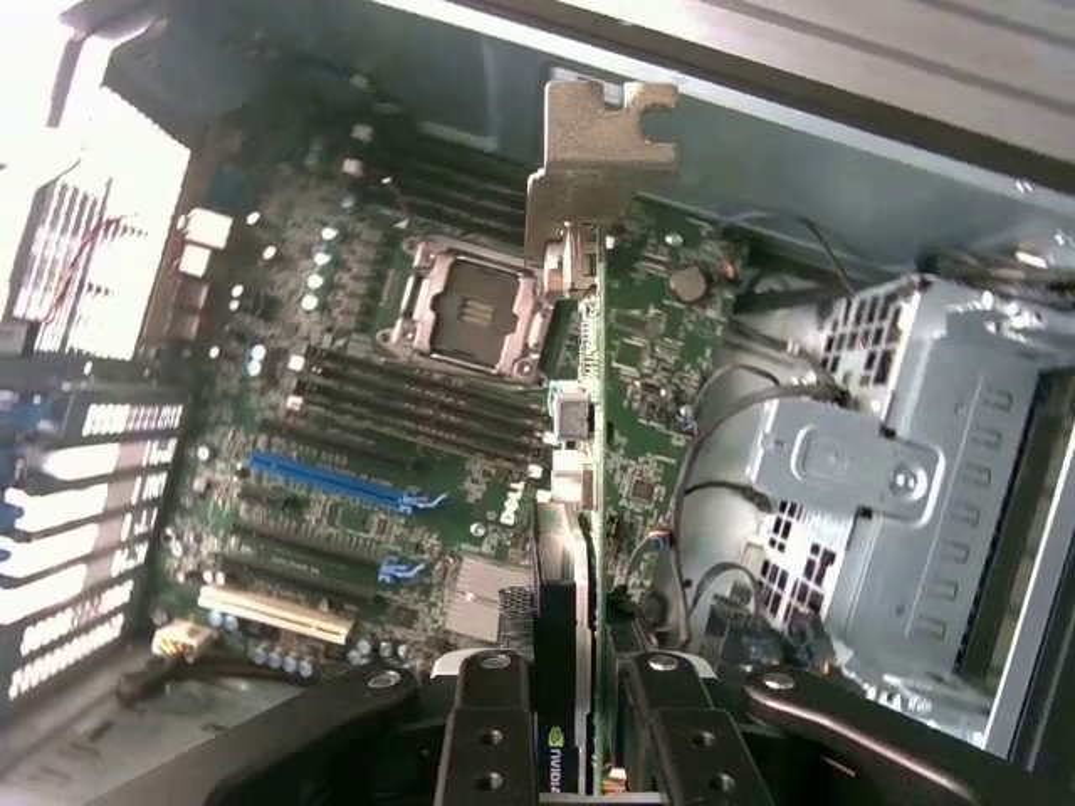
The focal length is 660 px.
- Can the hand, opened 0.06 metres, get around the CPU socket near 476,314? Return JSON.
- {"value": false}
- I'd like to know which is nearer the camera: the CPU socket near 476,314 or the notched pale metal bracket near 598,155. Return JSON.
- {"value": "notched pale metal bracket"}
